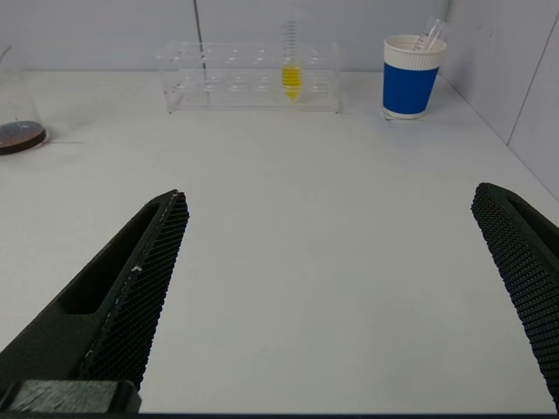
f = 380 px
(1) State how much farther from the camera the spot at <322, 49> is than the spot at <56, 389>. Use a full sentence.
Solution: With the spot at <56, 389> set to zero depth, the spot at <322, 49> sits at 577 mm.
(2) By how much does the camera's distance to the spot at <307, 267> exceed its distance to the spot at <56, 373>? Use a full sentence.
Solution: The distance from the camera to the spot at <307, 267> exceeds that to the spot at <56, 373> by 228 mm.
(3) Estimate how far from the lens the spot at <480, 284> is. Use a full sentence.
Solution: The picture puts the spot at <480, 284> at a depth of 274 mm.
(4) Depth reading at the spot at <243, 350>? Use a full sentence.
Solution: The distance from the camera to the spot at <243, 350> is 239 mm.
